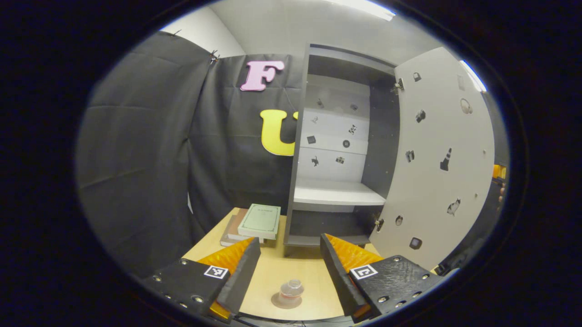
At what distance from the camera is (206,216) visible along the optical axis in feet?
2.989

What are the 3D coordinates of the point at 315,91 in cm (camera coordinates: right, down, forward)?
(12.4, -41.7, 62.8)

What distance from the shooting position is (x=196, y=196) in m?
0.864

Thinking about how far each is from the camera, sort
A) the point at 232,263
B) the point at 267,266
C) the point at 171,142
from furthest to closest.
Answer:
1. the point at 171,142
2. the point at 267,266
3. the point at 232,263

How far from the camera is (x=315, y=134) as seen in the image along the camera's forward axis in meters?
0.669

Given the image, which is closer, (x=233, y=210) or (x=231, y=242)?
(x=231, y=242)

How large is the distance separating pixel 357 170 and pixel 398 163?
30.1cm

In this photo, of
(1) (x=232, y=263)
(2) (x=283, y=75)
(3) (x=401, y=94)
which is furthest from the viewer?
(2) (x=283, y=75)

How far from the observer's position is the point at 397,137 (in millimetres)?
416

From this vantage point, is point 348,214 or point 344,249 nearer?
point 344,249

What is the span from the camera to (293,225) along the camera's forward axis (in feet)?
1.935

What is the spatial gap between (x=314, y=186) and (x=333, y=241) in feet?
1.539

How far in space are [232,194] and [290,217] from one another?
0.599m

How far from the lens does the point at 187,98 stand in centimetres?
64.3

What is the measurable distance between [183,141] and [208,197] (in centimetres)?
46.7

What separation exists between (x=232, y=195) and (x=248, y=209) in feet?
0.484

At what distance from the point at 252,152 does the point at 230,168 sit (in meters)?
0.188

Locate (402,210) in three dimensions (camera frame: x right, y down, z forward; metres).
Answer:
(0.349, 0.158, 0.338)

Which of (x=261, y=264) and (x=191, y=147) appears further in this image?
(x=191, y=147)

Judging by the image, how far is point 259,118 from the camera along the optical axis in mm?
818

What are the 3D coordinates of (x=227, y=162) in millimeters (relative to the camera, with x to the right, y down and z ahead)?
(-401, -26, 858)

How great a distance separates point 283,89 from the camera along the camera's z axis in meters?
0.795

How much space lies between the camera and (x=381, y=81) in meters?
0.467
